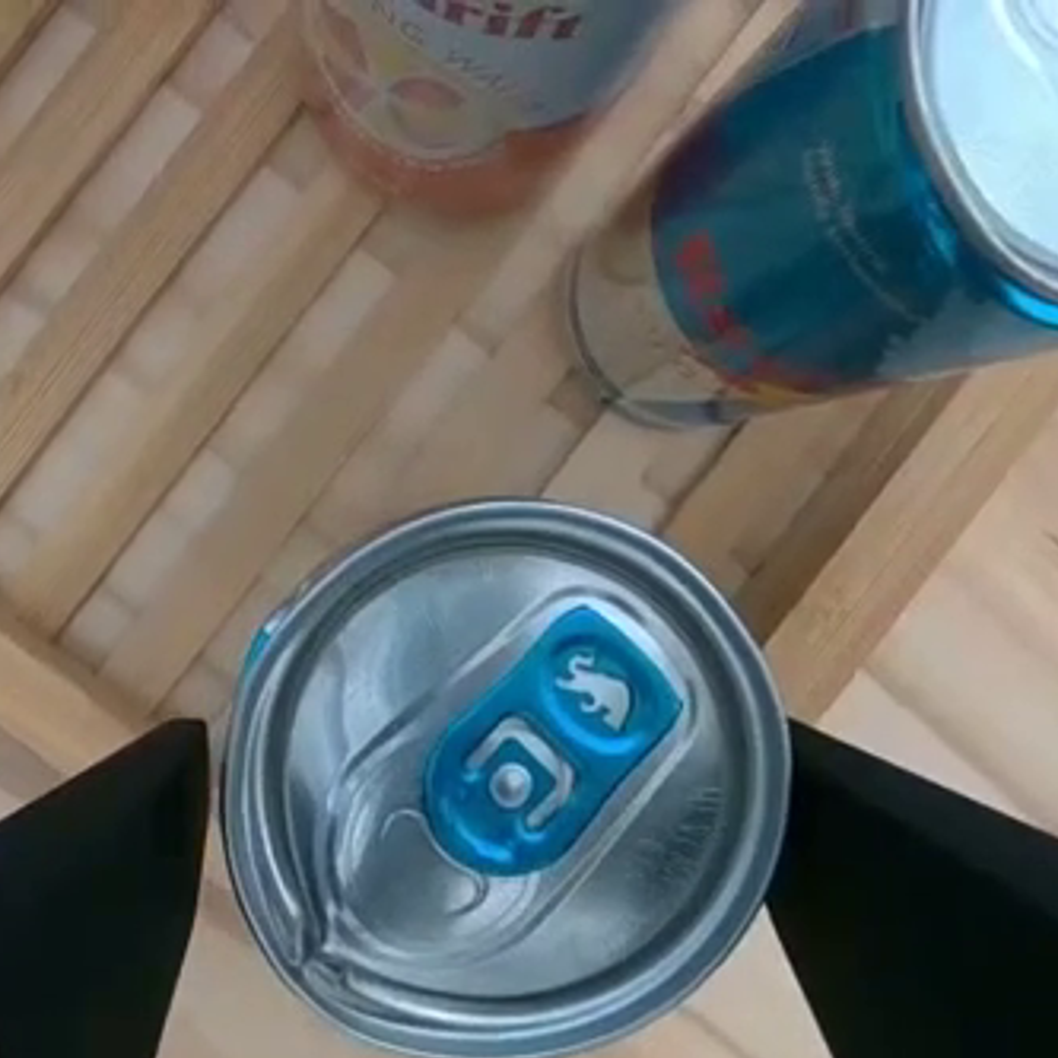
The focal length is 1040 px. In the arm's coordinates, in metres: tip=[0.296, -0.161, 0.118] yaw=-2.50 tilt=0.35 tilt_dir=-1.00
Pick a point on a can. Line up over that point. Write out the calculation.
Can: at (506, 776)
Going straight down, the gripper lands at: (487, 755)
Gap right in the image ~ 0.000 m
Gap up in the image ~ 0.001 m
Image right, in the arm's axes = (cos(yaw), sin(yaw)) = (cos(-2.50), sin(-2.50)) = (-0.801, -0.598)
Image up, in the arm's axes = (-sin(yaw), cos(yaw)) = (0.598, -0.801)
Move = gap right * image right + gap up * image up = 0.000 * (-0.801, -0.598) + 0.001 * (0.598, -0.801) = (0.001, -0.001) m
Target = tip + move = (0.296, -0.161) + (0.001, -0.001) = (0.297, -0.162) m
Length of the move = sqrt(0.001**2 + (-0.001)**2) = 0.001 m
Already lined up (within 0.02 m)? 0.001 < 0.02, so yes
